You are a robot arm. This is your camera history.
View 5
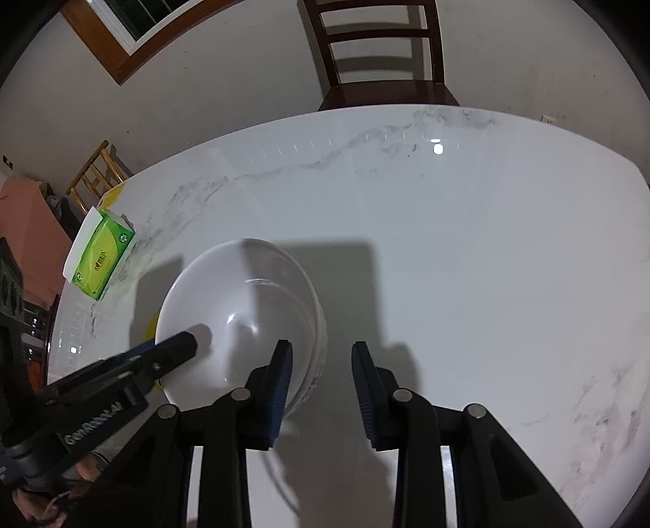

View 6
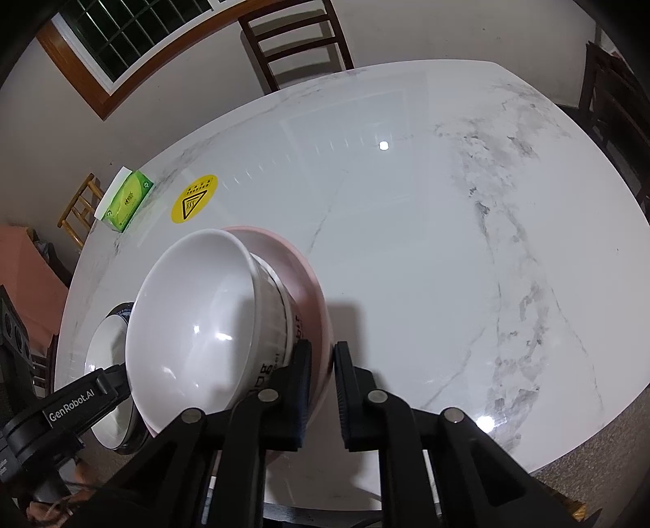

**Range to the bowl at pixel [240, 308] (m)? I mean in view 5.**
0.174 meters.

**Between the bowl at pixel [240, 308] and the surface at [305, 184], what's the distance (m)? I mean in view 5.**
0.138 meters.

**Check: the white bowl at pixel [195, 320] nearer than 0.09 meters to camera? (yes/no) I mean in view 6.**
No.

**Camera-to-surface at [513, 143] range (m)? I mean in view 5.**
0.185 meters.

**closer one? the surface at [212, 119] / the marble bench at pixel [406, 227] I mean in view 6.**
The marble bench at pixel [406, 227].

